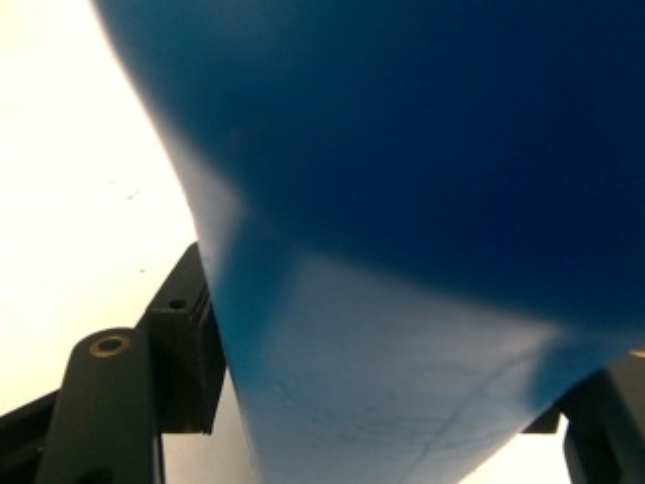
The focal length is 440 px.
The spot at 41,390 — depth? In centimeters, please. Digits only.
15.4
quick check: the spot at 178,464 or the spot at 152,220 closer to cam?
spot at 178,464
The spot at 39,206 nearer to the lens than the spot at 130,400?
no
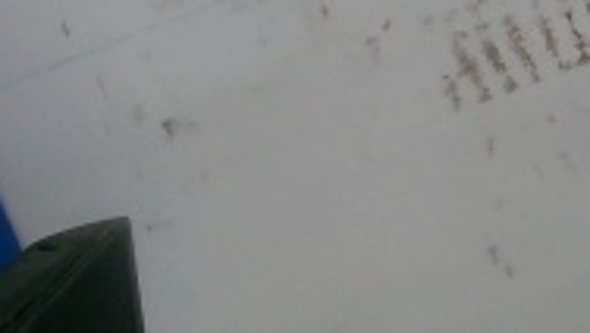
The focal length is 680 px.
The spot at 381,309 — depth? In centimeters, please. Digits only.
28.3
